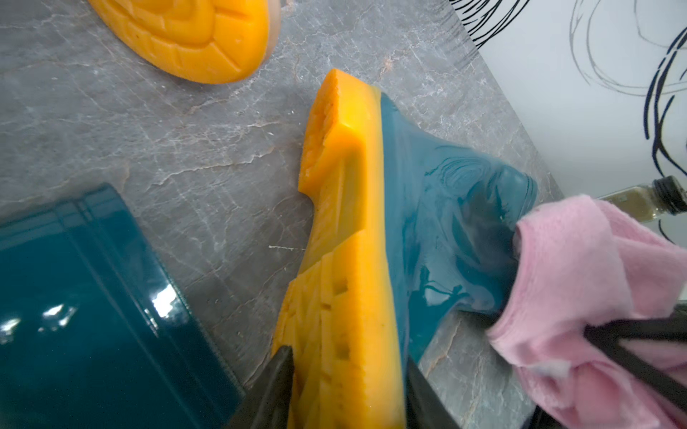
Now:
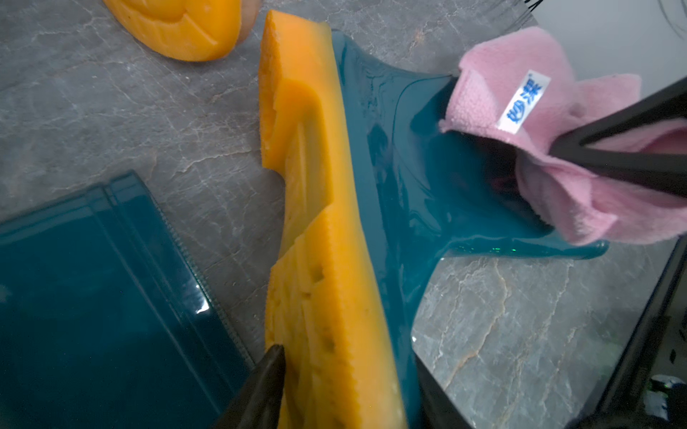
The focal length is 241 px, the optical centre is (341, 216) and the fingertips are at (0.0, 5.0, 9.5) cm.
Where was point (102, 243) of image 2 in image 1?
[77, 262]
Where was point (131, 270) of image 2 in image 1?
[110, 290]
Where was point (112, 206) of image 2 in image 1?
[87, 222]
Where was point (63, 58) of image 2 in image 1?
[16, 55]
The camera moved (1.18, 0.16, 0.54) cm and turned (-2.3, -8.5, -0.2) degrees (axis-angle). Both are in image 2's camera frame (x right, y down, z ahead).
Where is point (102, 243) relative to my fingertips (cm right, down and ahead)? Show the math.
Same point in image 1: (77, 262)
Lens distortion: small
Corrected for the turn = (77, 262) rotated by (2.3, 8.5, 0.2) degrees = (146, 246)
Shift in x = 146 − 102 = 44 px
Pixels from centre = 146 − 341 = -195 px
Depth = (focal length × move right − pixels from centre × move ahead) ÷ shift = (241 × 1.18 − (-195) × 0.54) ÷ 44 = (284.38 − (-105.3)) ÷ 44 = 389.68 ÷ 44 = 8.9 cm
Right of the camera = (x − centre x) × depth ÷ focal length = (102 − 341) × 8.9 ÷ 241 = -8.8 cm
Down from the camera = (y − centre y) × depth ÷ focal length = (243 − 216) × 8.9 ÷ 241 = 1.0 cm
Offset = (right, down, depth) − fingertips = (-8.8, 1.0, 8.9) − (0.0, 5.0, 9.5) = (-8.8, -4.0, -0.6) cm
Would the fingertips close on that exact spot? no
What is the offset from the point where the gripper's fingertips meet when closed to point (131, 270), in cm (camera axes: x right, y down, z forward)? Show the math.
Same point in image 1: (110, 290)
Lens distortion: small
Corrected for the turn = (110, 290) rotated by (2.3, 8.5, 0.2) degrees = (172, 271)
Shift in x = 172 − 131 = 41 px
Pixels from centre = 172 − 341 = -169 px
Depth = (focal length × move right − pixels from centre × move ahead) ÷ shift = (241 × 1.18 − (-169) × 0.54) ÷ 41 = (284.38 − (-91.26)) ÷ 41 = 375.64 ÷ 41 = 9.2 cm
Right of the camera ≈ -8.0 cm
Down from the camera ≈ 1.9 cm
Offset = (right, down, depth) − fingertips = (-8.0, 1.9, 9.2) − (0.0, 5.0, 9.5) = (-8.0, -3.1, -0.3) cm
Would the fingertips close on that exact spot? no
